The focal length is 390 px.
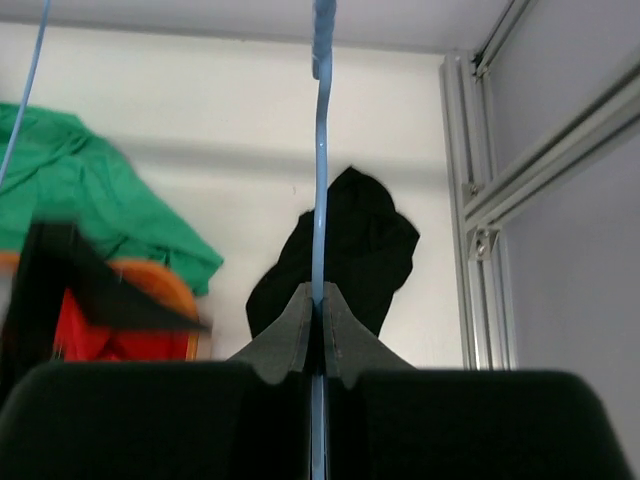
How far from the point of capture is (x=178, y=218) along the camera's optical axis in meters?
0.569

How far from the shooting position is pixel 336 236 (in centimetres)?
57.5

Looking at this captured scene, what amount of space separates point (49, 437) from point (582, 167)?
1.457 feet

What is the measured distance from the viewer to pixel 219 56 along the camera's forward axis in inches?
26.93

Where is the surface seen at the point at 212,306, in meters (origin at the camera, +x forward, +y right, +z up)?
(0.557, -0.155, -0.088)

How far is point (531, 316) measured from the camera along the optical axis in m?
0.549

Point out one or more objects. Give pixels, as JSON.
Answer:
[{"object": "bare blue hanger", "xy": [320, 200]}]

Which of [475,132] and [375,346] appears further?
[475,132]

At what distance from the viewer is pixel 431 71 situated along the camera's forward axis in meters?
0.699

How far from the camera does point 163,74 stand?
66.6 cm

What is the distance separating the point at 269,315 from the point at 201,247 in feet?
0.455

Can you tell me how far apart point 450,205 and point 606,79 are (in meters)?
0.325

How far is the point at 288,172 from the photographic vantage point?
625 millimetres

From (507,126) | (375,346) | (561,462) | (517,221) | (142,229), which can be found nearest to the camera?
(561,462)

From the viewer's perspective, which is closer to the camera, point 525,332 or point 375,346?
point 375,346

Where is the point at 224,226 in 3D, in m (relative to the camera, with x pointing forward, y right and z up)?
(0.593, -0.147, 0.028)

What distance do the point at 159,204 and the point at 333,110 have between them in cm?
32.3

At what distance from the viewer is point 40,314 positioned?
18.9 cm
